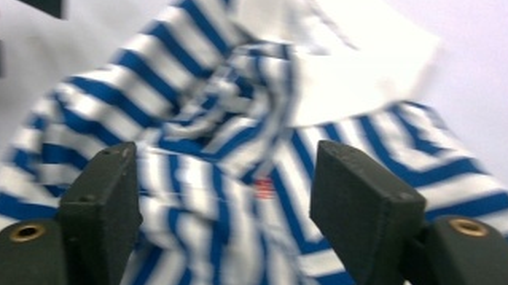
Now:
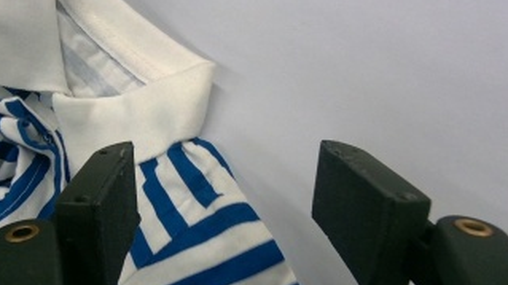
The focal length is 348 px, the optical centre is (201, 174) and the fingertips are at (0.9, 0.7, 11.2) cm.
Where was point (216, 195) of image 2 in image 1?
[435, 149]
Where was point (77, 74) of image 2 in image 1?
[292, 32]
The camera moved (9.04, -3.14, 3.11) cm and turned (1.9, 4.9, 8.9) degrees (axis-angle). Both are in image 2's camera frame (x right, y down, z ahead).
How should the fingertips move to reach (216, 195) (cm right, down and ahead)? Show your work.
Match in image 1: (435, 149)
Lens distortion: small
Corrected for the turn = (435, 149) rotated by (-1.9, -4.9, -8.9) degrees = (388, 130)
Disparity in x = 388 - 216 = 172 px
Pixels from centre = 388 - 201 = 187 px
Depth = (focal length * move right - pixels from centre * move ahead) / disparity = (348 * 9.04 - 187 * 3.11) / 172 = (3145.92 - 581.57) / 172 = 2564.35 / 172 = 14.9 cm
Right of the camera = (x - centre x) * depth / focal length = (216 - 201) * 14.9 / 348 = 0.6 cm
Down from the camera = (y - centre y) * depth / focal length = (195 - 174) * 14.9 / 348 = 0.9 cm
From the fingertips = (right, down, depth) - fingertips = (0.6, 0.9, 14.9) - (0.9, 0.7, 11.2) = (-0.3, 0.2, 3.7) cm
Between the fingers? no
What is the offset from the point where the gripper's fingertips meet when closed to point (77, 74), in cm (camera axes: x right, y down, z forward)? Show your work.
Match in image 1: (292, 32)
Lens distortion: small
Corrected for the turn = (292, 32) rotated by (-1.9, -4.9, -8.9) degrees = (239, 38)
Disparity in x = 239 - 77 = 162 px
Pixels from centre = 239 - 201 = 38 px
Depth = (focal length * move right - pixels from centre * move ahead) / disparity = (348 * 9.04 - 38 * 3.11) / 162 = (3145.92 - 118.18) / 162 = 3027.74 / 162 = 18.7 cm
Right of the camera = (x - centre x) * depth / focal length = (77 - 201) * 18.7 / 348 = -6.7 cm
Down from the camera = (y - centre y) * depth / focal length = (74 - 174) * 18.7 / 348 = -5.4 cm
From the fingertips = (right, down, depth) - fingertips = (-6.7, -5.4, 18.7) - (0.9, 0.7, 11.2) = (-7.6, -6.1, 7.5) cm
Between the fingers? no
